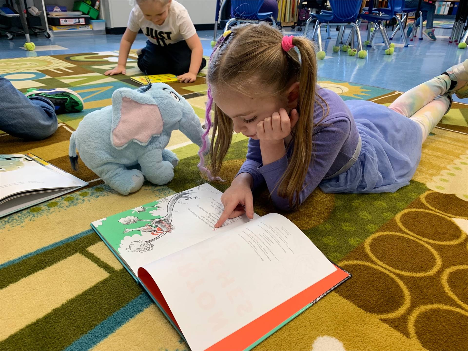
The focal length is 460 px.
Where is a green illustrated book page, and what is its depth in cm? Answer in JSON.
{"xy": [164, 225], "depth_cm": 80.0}
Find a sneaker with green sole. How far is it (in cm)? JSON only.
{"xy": [59, 99], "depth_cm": 133.4}
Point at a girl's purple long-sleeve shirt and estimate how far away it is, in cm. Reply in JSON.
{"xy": [322, 155], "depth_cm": 83.9}
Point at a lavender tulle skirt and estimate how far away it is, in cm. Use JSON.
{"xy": [380, 152], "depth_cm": 99.0}
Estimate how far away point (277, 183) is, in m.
0.829
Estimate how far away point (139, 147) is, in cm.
90.3
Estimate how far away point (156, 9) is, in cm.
169.2
